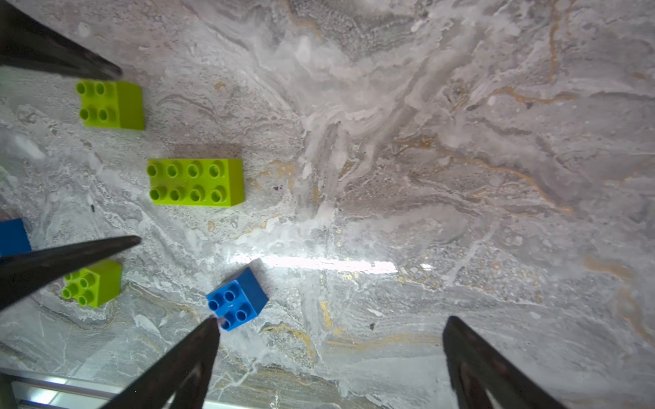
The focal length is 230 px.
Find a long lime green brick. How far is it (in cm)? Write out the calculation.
Position in the image: (187, 182)
Edge pixels: (150, 182), (243, 182)
Apparent size = 243 - 150 = 93 px
True size: about 6.7 cm
Depth = focal length * true size / apparent size = 230 * 6.7 / 93 = 16.6 cm
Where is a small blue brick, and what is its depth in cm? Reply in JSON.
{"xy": [237, 301], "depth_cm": 17.5}
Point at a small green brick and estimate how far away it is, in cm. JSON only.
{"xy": [92, 284], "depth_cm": 19.4}
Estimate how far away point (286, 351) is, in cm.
19.8
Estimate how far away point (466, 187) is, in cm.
15.4
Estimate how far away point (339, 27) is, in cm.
15.0
